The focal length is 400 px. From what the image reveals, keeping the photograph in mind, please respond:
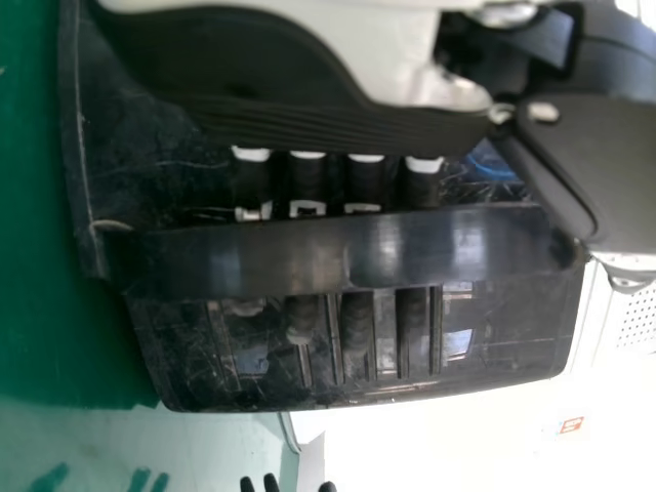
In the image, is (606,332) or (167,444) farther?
(606,332)

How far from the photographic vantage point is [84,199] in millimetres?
154

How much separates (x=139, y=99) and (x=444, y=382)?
0.660 feet

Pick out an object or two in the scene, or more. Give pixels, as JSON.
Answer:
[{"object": "handle", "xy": [461, 241]}]

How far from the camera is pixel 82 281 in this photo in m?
0.166

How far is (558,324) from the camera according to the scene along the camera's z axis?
19.3 cm

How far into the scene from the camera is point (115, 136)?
14.7cm

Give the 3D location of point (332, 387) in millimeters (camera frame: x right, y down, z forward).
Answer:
(-2, 81, 206)

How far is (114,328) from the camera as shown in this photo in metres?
0.189

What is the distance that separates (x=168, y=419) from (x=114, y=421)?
6.2cm

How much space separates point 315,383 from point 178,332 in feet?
0.250

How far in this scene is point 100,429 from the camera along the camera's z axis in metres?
0.165

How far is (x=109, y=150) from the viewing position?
0.148 meters

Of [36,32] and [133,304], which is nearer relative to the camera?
[36,32]

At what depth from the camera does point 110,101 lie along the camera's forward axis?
0.467 feet

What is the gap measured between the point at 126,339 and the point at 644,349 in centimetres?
82.5

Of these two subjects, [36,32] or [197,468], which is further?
[197,468]

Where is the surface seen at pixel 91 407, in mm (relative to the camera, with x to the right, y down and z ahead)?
(-119, 83, 162)
